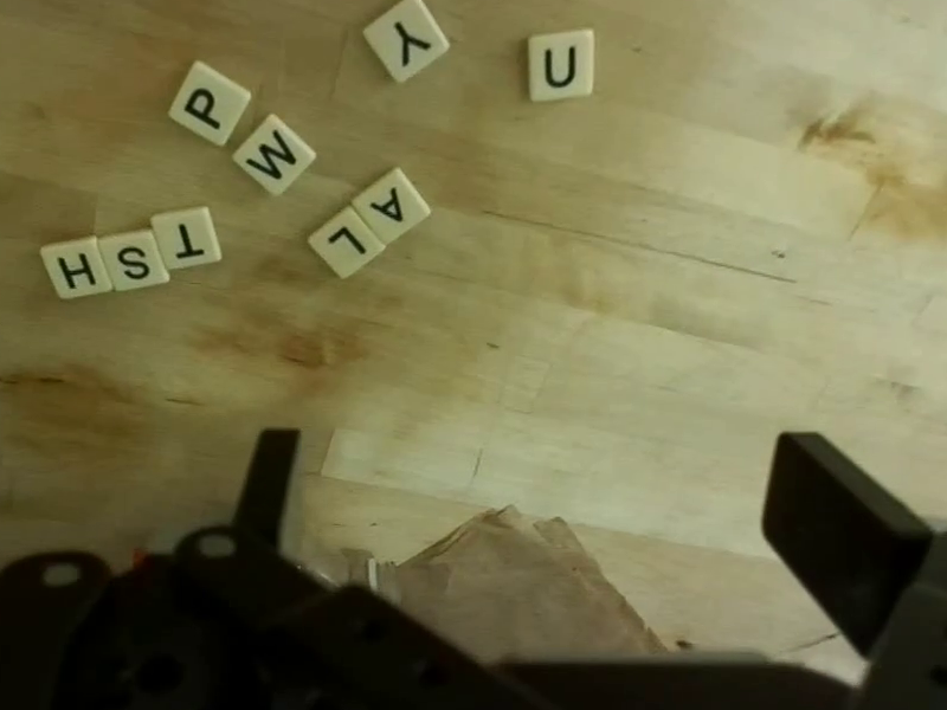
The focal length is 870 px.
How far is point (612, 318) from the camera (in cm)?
30.8
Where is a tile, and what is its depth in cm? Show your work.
Position in the image: (405, 37)
Endpoints: (388, 11), (426, 66)
Apparent size = sqrt((426 - 388)**2 + (66 - 11)**2) = 67 px
True size ~ 1.9 cm
Distance = focal length * true size / apparent size = 870 * 1.9 / 67 = 24.7 cm
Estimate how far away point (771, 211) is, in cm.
28.9
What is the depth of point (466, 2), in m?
0.250
